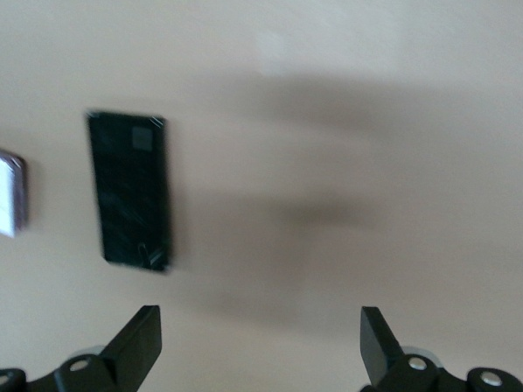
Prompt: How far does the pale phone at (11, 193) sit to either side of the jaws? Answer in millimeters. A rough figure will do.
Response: left by 262

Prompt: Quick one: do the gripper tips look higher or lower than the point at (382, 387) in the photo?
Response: higher

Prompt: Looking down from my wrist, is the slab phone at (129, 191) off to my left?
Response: yes

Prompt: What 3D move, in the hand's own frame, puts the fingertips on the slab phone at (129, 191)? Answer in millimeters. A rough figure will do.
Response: left by 136, up by 43, forward by 163

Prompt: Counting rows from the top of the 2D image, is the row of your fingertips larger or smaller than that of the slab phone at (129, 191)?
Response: larger

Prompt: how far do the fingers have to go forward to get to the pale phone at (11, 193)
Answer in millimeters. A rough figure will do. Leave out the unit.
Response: 177

